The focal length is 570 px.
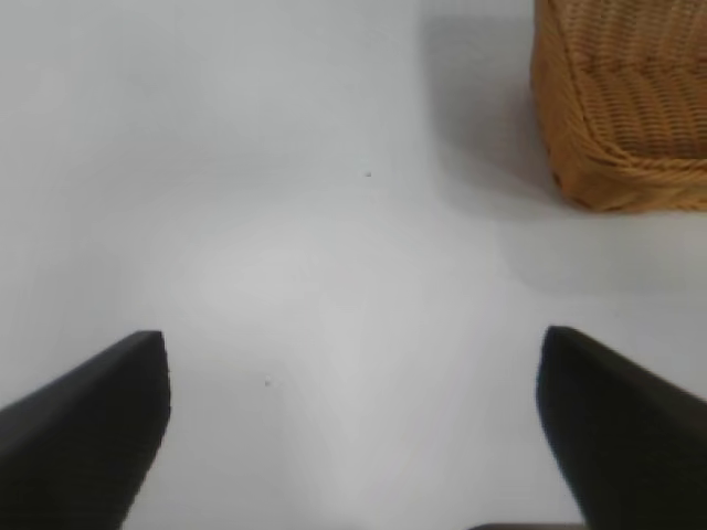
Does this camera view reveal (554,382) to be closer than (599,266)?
Yes

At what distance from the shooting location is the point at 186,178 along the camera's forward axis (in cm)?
40.2

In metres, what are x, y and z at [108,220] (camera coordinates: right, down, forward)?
(-0.167, -0.020, 0.382)

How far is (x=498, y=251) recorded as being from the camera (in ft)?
1.283

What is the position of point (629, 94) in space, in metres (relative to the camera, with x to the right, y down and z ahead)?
(0.211, -0.123, 0.452)

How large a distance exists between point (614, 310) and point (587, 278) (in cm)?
2.7

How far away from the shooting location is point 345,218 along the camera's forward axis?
39.5cm

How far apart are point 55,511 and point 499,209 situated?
364mm

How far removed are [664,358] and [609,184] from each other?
4.55 inches

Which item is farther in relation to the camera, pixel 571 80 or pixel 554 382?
pixel 571 80

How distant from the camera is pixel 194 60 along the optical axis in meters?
0.457

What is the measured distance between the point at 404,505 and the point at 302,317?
4.83 inches

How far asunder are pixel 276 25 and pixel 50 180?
0.219 meters

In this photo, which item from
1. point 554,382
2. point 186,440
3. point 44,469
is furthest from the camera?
point 186,440

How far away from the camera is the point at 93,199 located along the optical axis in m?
0.388

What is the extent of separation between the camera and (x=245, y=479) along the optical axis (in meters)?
0.311

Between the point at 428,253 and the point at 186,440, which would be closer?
the point at 186,440

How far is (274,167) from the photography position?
0.413 m

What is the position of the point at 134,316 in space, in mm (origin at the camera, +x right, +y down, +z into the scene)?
(-138, 40, 351)

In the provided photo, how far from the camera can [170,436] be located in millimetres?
319

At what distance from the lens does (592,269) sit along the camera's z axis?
38.8 cm

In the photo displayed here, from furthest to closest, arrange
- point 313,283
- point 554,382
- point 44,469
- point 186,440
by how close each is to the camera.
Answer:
point 313,283 → point 186,440 → point 554,382 → point 44,469

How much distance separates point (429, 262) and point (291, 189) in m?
0.110
